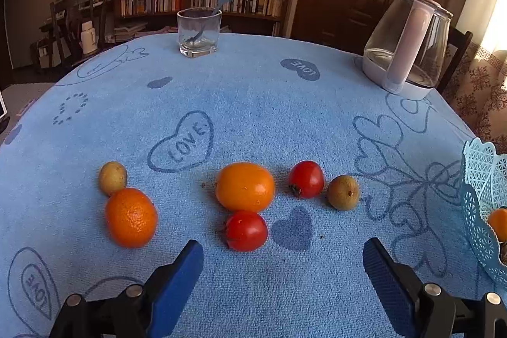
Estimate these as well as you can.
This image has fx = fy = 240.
* **blue tablecloth (x, y):** 270,108
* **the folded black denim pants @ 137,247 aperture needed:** Folded black denim pants not found
* **the brownish fruit @ 343,192 width:** 0.026m
